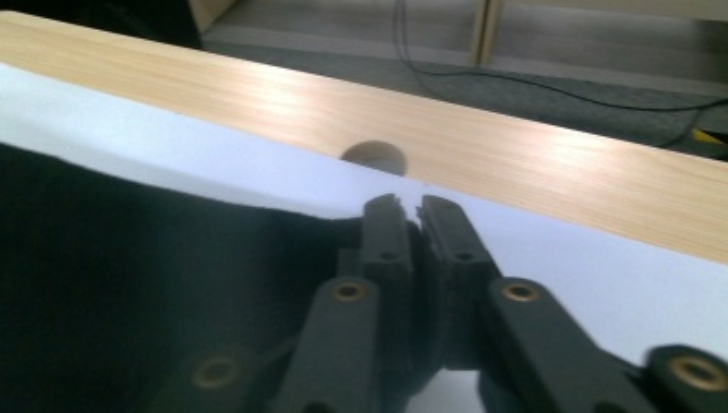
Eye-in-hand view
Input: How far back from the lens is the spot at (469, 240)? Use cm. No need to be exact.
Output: 8
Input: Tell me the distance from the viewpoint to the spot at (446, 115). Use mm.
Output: 313
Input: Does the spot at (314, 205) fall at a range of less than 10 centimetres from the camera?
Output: no
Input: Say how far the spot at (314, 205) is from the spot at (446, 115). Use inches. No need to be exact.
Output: 5
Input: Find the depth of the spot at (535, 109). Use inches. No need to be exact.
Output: 49
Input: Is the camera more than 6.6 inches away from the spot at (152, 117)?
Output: yes
